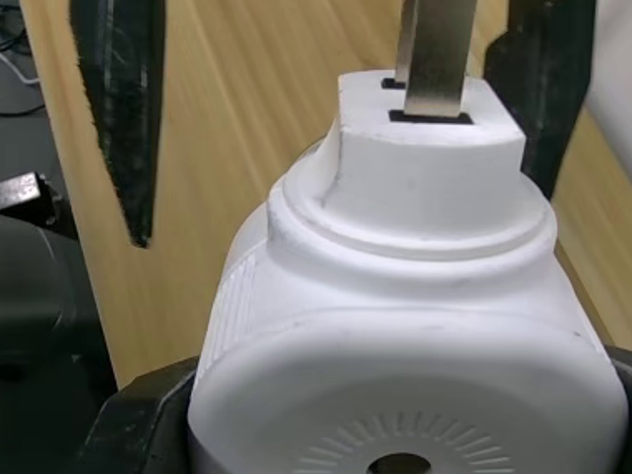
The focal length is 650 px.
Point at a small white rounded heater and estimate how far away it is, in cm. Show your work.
Position in the image: (409, 403)
Opposite edges: (206, 336), (601, 345)
Size in the image = √((601 − 206)² + (345 − 336)²) = 395 px
Real size ≈ 4.8 cm
Depth = focal length × real size / size in the image = 650 × 4.8 / 395 = 7.9 cm
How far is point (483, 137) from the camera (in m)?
0.072
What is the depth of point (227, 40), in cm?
40.3
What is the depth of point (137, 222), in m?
0.126
